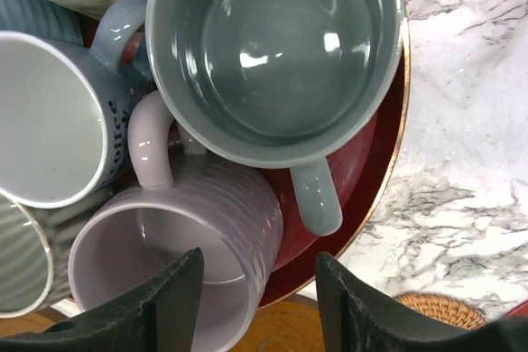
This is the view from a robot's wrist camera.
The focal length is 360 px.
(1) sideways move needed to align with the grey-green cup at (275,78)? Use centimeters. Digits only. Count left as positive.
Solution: -0.9
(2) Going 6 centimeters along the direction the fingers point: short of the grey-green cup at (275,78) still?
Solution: Yes.
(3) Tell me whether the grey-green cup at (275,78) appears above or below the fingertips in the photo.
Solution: Above.
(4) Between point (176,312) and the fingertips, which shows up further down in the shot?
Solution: Point (176,312).
